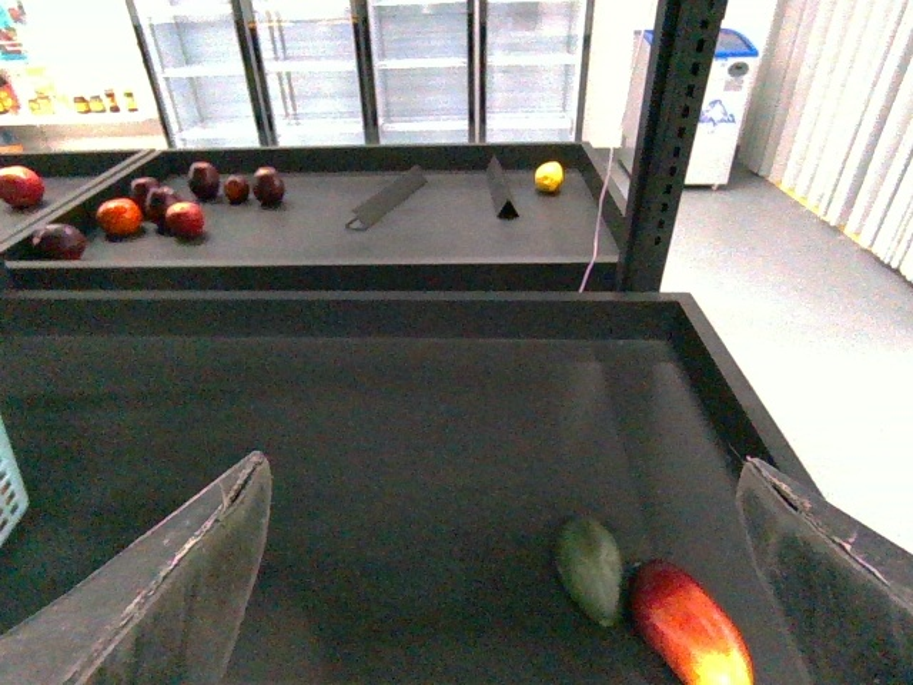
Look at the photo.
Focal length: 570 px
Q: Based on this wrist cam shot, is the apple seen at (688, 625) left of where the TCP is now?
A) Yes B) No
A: B
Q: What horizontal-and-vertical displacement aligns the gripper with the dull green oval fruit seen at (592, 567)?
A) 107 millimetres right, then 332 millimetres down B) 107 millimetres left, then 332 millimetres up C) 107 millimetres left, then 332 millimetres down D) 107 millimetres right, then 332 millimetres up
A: A
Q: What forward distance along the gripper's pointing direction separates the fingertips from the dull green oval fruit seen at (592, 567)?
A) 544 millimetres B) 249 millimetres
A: B
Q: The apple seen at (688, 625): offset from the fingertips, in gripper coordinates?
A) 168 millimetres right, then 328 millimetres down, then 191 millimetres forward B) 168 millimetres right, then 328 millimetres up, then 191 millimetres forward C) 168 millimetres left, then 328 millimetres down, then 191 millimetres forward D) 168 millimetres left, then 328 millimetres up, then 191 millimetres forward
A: A
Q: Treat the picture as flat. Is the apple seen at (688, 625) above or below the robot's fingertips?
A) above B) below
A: B
